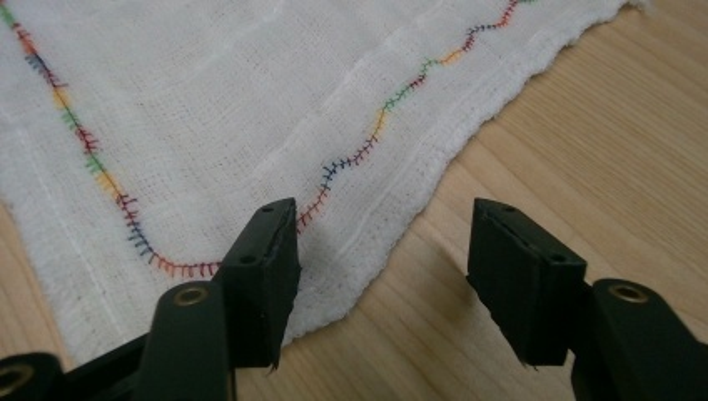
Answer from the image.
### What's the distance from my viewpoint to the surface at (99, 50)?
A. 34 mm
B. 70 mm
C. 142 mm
C

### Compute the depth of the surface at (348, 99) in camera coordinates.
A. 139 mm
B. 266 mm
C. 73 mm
A

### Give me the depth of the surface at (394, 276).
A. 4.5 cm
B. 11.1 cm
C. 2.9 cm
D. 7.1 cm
B

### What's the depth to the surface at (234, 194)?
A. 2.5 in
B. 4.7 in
B

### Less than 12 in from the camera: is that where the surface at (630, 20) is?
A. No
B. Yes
B

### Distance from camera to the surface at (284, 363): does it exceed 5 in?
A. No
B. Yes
A

